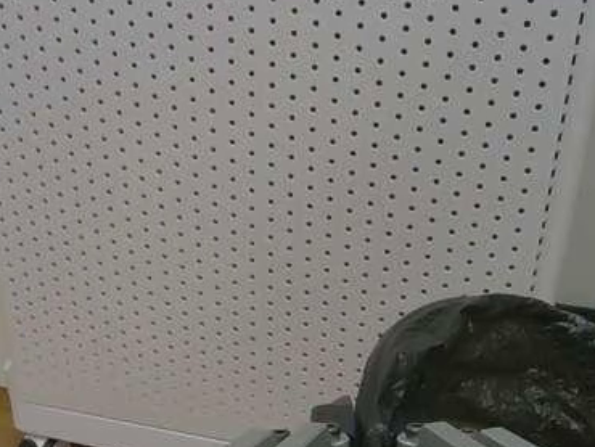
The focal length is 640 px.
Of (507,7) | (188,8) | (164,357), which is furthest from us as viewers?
(164,357)

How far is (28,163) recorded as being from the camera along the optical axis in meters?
0.58

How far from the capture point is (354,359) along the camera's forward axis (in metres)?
0.56

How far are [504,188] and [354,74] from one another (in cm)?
14.2

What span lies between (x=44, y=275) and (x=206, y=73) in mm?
264

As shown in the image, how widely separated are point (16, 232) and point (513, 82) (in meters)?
0.46

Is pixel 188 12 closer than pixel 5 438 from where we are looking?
Yes

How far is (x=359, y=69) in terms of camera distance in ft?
1.58

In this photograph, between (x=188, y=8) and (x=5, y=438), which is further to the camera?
(x=5, y=438)

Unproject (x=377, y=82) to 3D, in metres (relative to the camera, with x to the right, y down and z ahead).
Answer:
(0.060, -0.105, 0.478)

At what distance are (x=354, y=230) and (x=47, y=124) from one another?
0.28 metres

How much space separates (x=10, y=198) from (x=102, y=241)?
9.7cm

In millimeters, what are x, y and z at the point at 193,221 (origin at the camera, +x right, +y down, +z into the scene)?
(-89, -1, 555)

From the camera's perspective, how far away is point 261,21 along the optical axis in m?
0.49

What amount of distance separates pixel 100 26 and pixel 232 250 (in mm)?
208

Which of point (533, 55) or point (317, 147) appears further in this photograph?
point (317, 147)

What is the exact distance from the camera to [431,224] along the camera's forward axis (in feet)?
1.63

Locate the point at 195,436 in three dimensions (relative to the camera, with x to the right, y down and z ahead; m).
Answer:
(-0.103, 0.216, 0.633)

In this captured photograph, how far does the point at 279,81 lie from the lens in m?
0.50

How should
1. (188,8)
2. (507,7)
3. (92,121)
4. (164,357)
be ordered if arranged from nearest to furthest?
(507,7), (188,8), (92,121), (164,357)

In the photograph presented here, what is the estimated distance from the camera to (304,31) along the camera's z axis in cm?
47.9

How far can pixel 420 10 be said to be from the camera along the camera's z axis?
1.485 feet

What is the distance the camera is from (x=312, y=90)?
1.613 ft
